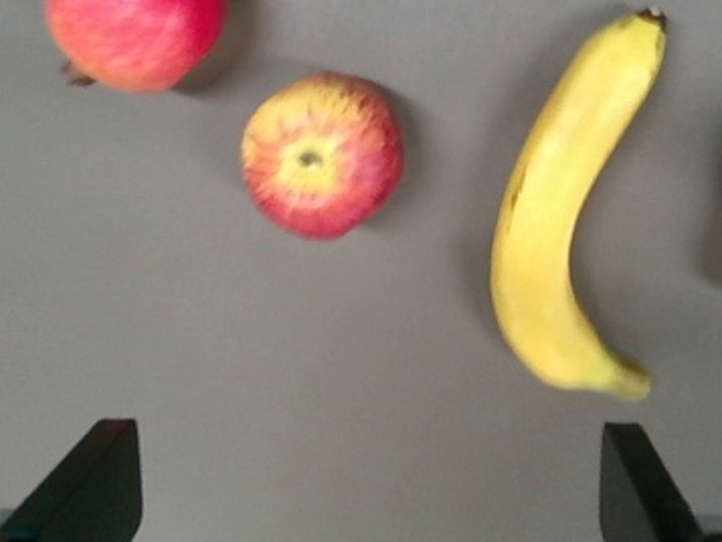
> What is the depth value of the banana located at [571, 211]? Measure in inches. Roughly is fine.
14 inches
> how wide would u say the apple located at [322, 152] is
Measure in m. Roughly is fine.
0.07 metres
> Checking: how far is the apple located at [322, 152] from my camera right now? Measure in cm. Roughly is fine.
34 centimetres
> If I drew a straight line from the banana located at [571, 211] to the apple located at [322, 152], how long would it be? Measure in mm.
116 millimetres
